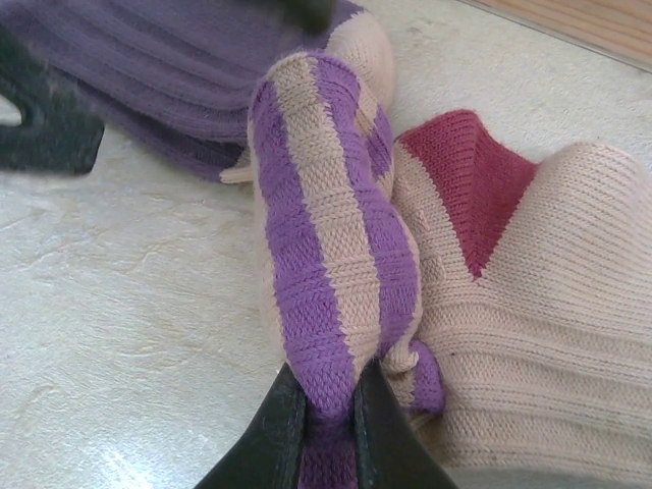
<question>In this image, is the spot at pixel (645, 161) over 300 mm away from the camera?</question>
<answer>Nope.</answer>
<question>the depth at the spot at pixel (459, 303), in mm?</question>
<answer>Its depth is about 101 mm.</answer>
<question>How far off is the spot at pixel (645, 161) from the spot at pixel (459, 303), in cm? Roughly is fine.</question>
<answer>About 9 cm apart.</answer>
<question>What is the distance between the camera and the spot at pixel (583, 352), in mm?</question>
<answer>I'd say 94 mm.</answer>
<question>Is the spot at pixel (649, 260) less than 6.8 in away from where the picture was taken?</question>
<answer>Yep.</answer>
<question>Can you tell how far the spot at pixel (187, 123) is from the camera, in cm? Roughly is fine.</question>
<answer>13 cm.</answer>
